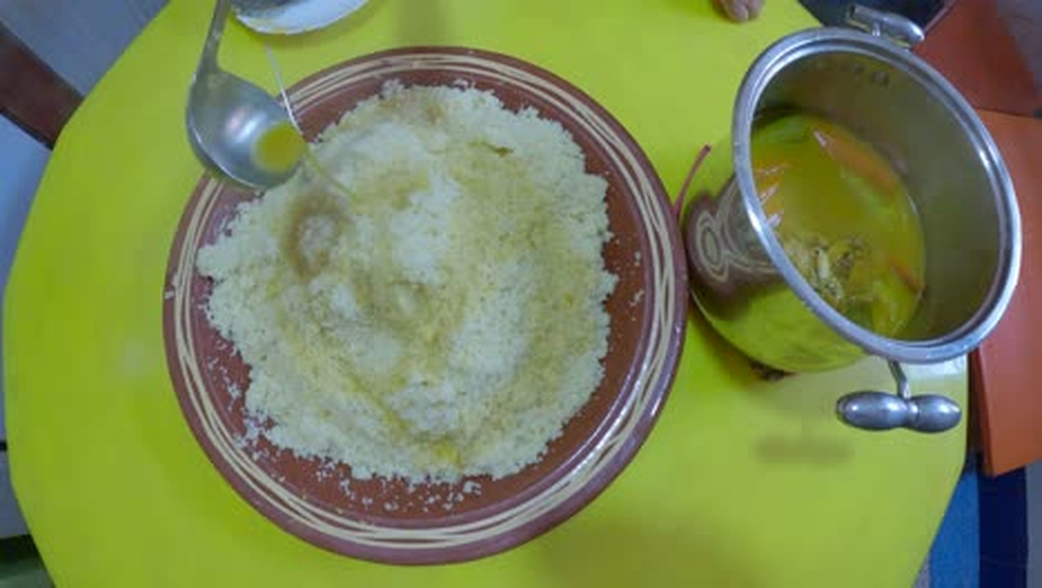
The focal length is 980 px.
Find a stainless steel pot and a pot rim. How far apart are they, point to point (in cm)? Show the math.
Stainless steel pot: pixel (934, 185), depth ~ 71.7 cm
Pot rim: pixel (971, 130), depth ~ 67.4 cm
Gap in the image plane ~ 3.4 cm
Depth gap = 71.7 - 67.4 = 4.3 cm
Total distance = sqrt(gap in the image plane**2 + depth gap**2) = sqrt(3.4**2 + 4.3**2) = 5.5 cm
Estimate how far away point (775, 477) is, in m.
0.75
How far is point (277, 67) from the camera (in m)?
0.86
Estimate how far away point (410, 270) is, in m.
0.73
